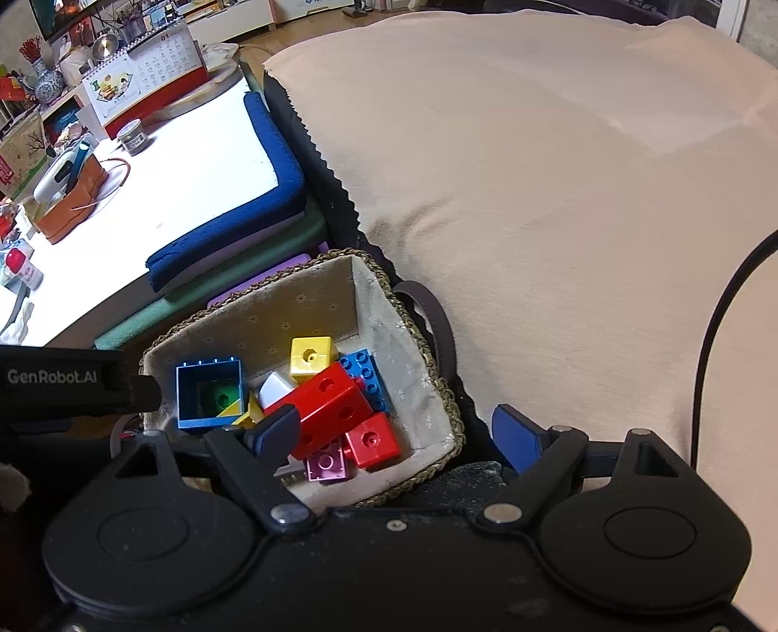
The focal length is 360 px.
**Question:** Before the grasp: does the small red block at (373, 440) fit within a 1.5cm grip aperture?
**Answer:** No.

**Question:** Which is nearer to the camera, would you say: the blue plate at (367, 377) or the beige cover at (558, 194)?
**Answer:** Measured from the camera, the closer of the blue plate at (367, 377) and the beige cover at (558, 194) is the beige cover.

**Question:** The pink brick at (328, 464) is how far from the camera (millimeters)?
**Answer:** Relative to the camera, the pink brick at (328, 464) sits at a depth of 278mm.

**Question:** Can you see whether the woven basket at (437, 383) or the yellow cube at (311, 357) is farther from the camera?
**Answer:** In terms of distance to the camera, between the woven basket at (437, 383) and the yellow cube at (311, 357) the larger belongs to the yellow cube.

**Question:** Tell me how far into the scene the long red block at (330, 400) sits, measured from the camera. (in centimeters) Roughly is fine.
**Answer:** The long red block at (330, 400) appears at a camera distance of 25cm.

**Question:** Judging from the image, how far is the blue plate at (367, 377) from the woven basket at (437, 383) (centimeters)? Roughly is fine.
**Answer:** The distance from the blue plate at (367, 377) to the woven basket at (437, 383) is 9cm.

